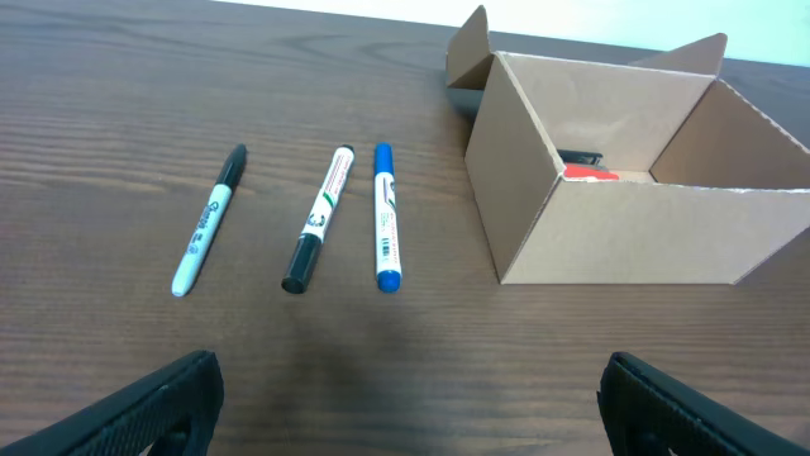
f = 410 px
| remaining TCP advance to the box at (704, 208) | 14.4 cm. |
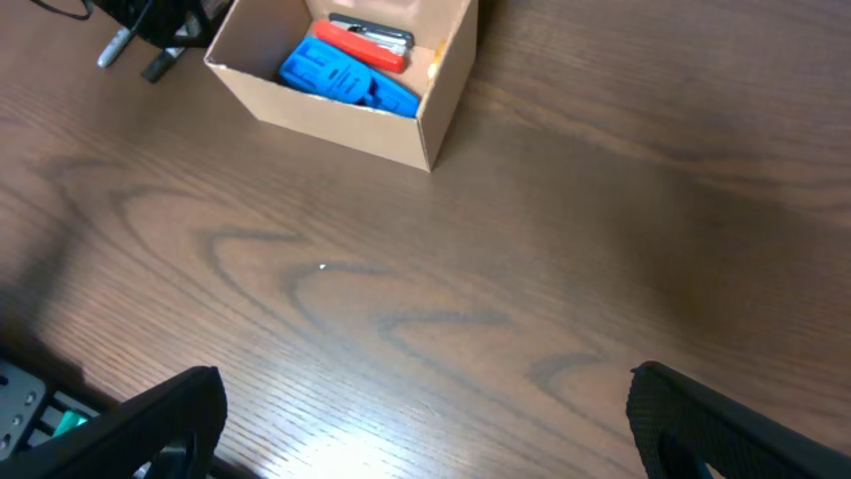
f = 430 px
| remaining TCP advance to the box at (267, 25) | 38.0 cm. |
